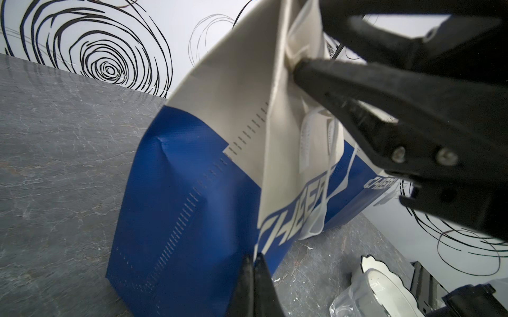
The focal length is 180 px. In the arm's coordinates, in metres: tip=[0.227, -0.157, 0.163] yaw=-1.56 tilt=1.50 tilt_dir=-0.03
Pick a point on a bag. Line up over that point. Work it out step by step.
Bag: pixel (239, 134)
Where the gripper would land: (232, 281)
Error right in the image ≈ -0.034 m, ignoring height (the point only appears right of the landing spot because of the viewpoint)
Error up in the image ≈ 0.030 m
Image right, in the arm's axes = (cos(yaw), sin(yaw)) = (cos(-1.56), sin(-1.56)) = (0.011, -1.000)
Image up, in the arm's axes = (-sin(yaw), cos(yaw)) = (1.000, 0.011)
Move = error right * image right + error up * image up = -0.034 * (0.011, -1.000) + 0.030 * (1.000, 0.011) = (0.030, 0.034) m
Target = tip + move = (0.227, -0.157) + (0.030, 0.034) = (0.257, -0.123) m
Length of the move = sqrt(0.030^2 + 0.034^2) = 0.045 m
Already lined up (within 0.02 m)? 0.045 >= 0.02, so no
